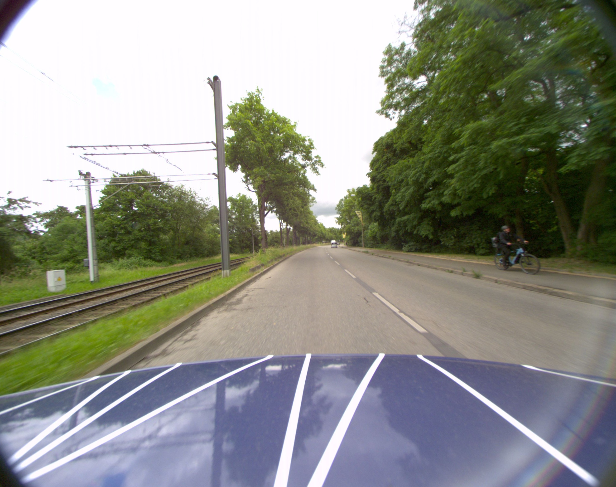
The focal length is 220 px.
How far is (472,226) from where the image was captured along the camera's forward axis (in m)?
16.8

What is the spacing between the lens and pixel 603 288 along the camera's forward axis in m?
6.07

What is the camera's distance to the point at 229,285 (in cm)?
832

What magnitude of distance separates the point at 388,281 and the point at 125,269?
23.3 m

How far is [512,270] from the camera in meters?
8.20

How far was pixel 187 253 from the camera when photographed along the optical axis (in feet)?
99.5

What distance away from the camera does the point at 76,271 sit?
17763 millimetres

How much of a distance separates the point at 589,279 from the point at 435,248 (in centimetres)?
1504

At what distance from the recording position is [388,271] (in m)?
12.6

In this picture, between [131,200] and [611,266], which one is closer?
[611,266]

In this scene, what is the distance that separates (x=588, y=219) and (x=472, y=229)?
23.8ft

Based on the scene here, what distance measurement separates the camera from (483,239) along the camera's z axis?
1359 cm

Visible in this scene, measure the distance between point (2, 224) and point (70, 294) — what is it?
7770mm

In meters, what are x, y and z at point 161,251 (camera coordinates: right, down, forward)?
(-19.02, 0.74, 27.79)

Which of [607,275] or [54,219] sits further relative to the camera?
[54,219]

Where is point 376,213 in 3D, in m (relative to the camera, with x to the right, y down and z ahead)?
(8.22, -3.90, 26.43)

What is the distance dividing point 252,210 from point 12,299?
50127 millimetres

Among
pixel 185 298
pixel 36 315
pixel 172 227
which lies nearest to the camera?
pixel 185 298

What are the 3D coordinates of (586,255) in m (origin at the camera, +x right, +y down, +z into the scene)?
(10.53, 0.38, 8.22)

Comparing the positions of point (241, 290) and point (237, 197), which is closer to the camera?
point (241, 290)

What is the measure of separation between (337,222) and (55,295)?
56.3m

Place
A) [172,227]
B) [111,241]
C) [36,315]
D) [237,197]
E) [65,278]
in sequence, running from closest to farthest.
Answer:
[36,315]
[65,278]
[111,241]
[172,227]
[237,197]

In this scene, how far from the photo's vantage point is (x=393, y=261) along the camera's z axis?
704 inches
